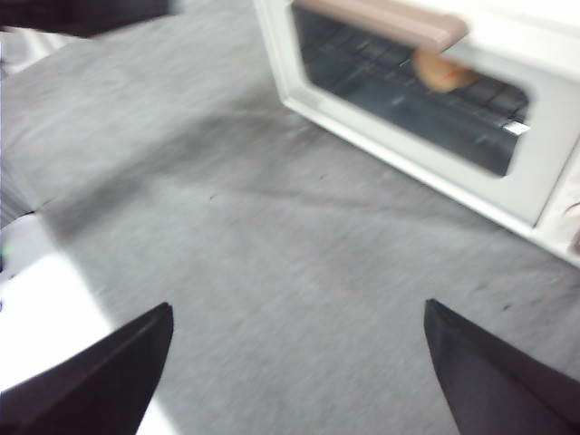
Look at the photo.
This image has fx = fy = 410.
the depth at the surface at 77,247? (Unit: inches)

17.7 in

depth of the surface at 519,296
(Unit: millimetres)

334 mm

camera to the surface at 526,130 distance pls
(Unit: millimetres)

267 mm

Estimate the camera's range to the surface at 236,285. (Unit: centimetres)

38.7 cm

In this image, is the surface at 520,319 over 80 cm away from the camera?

no

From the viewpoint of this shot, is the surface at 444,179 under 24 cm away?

no

